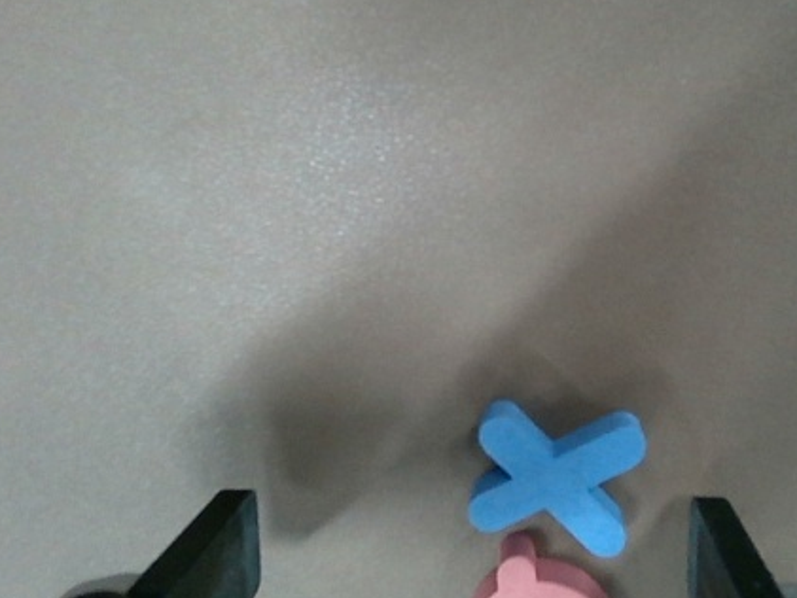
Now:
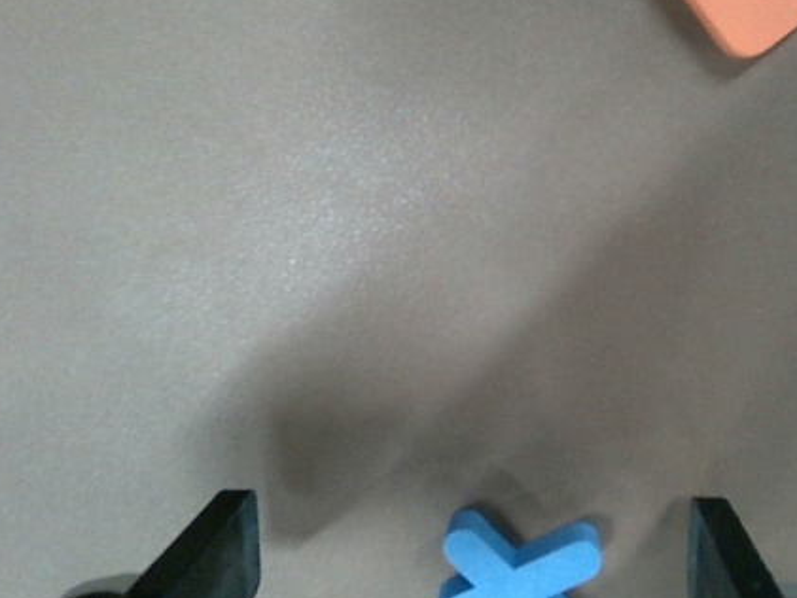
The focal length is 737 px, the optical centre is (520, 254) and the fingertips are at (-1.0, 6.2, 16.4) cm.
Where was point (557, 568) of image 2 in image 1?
[599, 457]
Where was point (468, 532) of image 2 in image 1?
[504, 420]
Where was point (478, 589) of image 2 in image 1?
[515, 481]
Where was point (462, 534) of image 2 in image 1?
[499, 422]
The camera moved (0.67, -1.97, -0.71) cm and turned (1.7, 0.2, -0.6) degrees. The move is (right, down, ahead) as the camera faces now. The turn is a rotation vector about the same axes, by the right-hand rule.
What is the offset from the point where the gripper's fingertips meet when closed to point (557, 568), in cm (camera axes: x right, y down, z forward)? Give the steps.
Match in image 1: (599, 457)
Lens distortion: small
Without the rotation = (599, 457) rotated by (-1.7, -0.2, 0.6) degrees = (595, 481)
Parallax in y = 481 − 568 = -87 px
Pixels from centre = 481 − 254 = 227 px
Depth = (focal length × move down − pixels from centre × move ahead) ÷ parallax = (737 × (-1.97) − 227 × (-0.71)) ÷ (-87) = (-1451.89 − (-161.17)) ÷ (-87) = -1290.72 ÷ (-87) = 14.8 cm
Right of the camera = (x − centre x) × depth ÷ focal length = (557 − 520) × 14.8 ÷ 737 = 0.7 cm
Down from the camera = (y − centre y) × depth ÷ focal length = (568 − 254) × 14.8 ÷ 737 = 6.3 cm
Offset = (right, down, depth) − fingertips = (0.7, 6.3, 14.8) − (-1.0, 6.2, 16.4) = (1.7, 0.1, -1.6) cm
Between the fingers? yes
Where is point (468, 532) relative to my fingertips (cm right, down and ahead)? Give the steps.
Match in image 1: (504, 420)
Lens distortion: small
Without the rotation = (504, 420) rotated by (-1.7, -0.2, 0.6) degrees = (499, 443)
Parallax in y = 443 − 532 = -89 px
Pixels from centre = 443 − 254 = 189 px
Depth = (focal length × move down − pixels from centre × move ahead) ÷ parallax = (737 × (-1.97) − 189 × (-0.71)) ÷ (-89) = (-1451.89 − (-134.19)) ÷ (-89) = -1317.7 ÷ (-89) = 14.8 cm
Right of the camera = (x − centre x) × depth ÷ focal length = (468 − 520) × 14.8 ÷ 737 = -1.0 cm
Down from the camera = (y − centre y) × depth ÷ focal length = (532 − 254) × 14.8 ÷ 737 = 5.6 cm
Offset = (right, down, depth) − fingertips = (-1.0, 5.6, 14.8) − (-1.0, 6.2, 16.4) = (0.0, -0.6, -1.6) cm
Between the fingers? yes
